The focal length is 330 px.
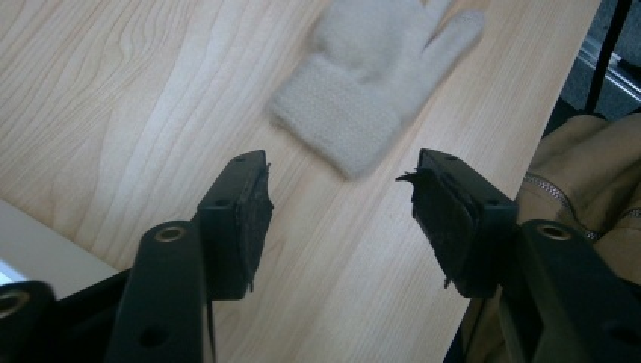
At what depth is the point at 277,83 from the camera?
0.222 metres

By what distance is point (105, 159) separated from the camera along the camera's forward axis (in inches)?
7.82

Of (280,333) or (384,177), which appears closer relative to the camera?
(280,333)

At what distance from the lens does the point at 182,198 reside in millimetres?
201

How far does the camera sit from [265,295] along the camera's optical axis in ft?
0.647

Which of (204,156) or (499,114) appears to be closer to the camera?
(204,156)

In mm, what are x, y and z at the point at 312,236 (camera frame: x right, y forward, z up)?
(-5, 207, -35)

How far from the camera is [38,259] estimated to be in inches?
7.02

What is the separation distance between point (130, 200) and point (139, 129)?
4.5 centimetres

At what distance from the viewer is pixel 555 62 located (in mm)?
256

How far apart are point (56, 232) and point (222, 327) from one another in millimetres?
110

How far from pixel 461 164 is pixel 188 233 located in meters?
0.078

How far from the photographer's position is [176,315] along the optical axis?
0.176 ft

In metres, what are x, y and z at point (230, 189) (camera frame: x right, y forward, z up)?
(-0.024, 0.086, -0.002)

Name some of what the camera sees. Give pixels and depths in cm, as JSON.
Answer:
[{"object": "white plastic bin", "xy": [30, 250], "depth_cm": 17.9}]

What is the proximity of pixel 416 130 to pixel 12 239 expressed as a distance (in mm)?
251

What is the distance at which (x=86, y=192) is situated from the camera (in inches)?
7.63
